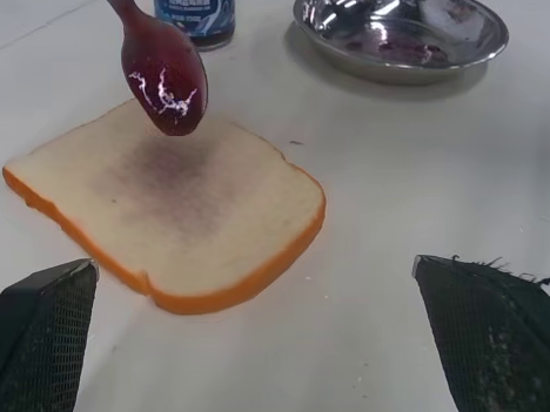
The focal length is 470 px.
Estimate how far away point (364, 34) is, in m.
0.340
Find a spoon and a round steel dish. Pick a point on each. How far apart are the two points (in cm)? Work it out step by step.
Spoon: pixel (151, 51), depth ≈ 15.4 cm
Round steel dish: pixel (400, 27), depth ≈ 34.5 cm
Difference across the image ≈ 18.4 cm
Depth difference = 34.5 - 15.4 = 19.1 cm
Straight-line distance = √(difference across the image² + depth difference²) = √(18.4² + 19.1²) = 26.5 cm
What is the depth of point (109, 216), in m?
0.204
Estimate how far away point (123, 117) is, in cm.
24.6
